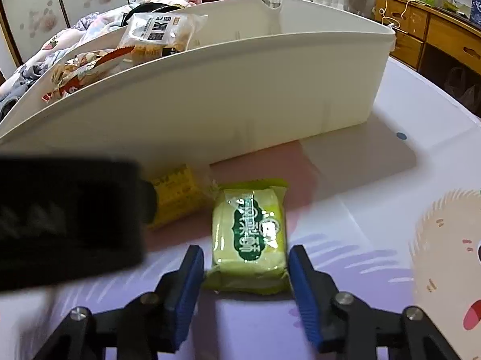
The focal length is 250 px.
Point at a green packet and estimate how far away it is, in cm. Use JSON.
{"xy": [250, 249], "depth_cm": 11.7}
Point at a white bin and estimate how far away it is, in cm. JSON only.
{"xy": [263, 77], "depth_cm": 13.2}
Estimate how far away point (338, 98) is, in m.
0.162
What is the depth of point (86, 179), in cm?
3.5
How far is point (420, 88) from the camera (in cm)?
24.3
